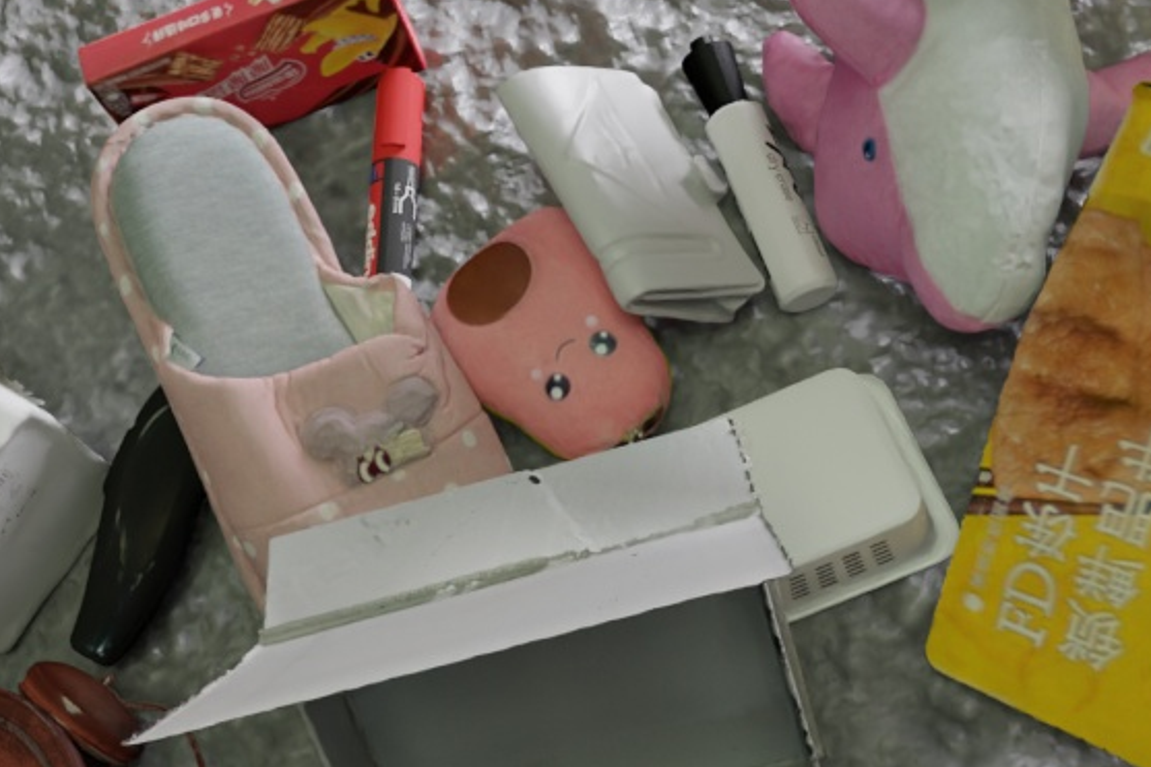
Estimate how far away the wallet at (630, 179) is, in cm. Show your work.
Opposite edges: (564, 65), (716, 322)
Actual size parallel to the image plane ≈ 11.9 cm
Apparent size = sqrt((716 - 564)^2 + (322 - 65)^2) = 299 px
Focal length ≈ 1900 px
Depth = focal length * actual size / apparent size = 1900 * 11.9 / 299 = 75.6 cm
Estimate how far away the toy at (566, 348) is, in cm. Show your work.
Opposite edges: (484, 244), (628, 443)
Actual size parallel to the image plane ≈ 9.8 cm
Apparent size = sqrt((628 - 484)^2 + (443 - 244)^2) = 246 px
Depth = focal length * actual size / apparent size = 1900 * 9.8 / 246 = 75.7 cm
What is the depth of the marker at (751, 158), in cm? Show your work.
Opposite edges: (699, 36), (815, 308)
Actual size parallel to the image plane ≈ 12.1 cm
Apparent size = sqrt((815 - 699)^2 + (308 - 36)^2) = 296 px
Depth = focal length * actual size / apparent size = 1900 * 12.1 / 296 = 77.7 cm
